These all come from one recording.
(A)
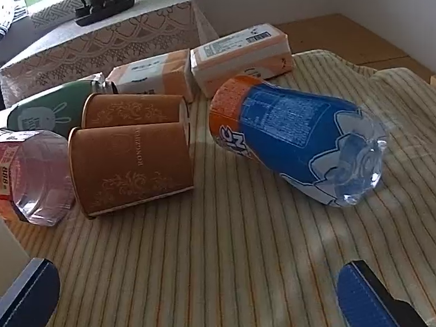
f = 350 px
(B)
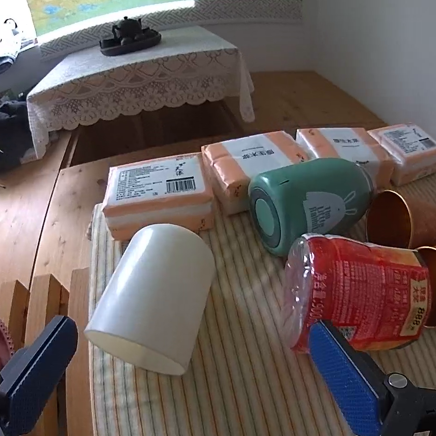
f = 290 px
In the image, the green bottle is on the right.
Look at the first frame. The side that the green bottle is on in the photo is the left.
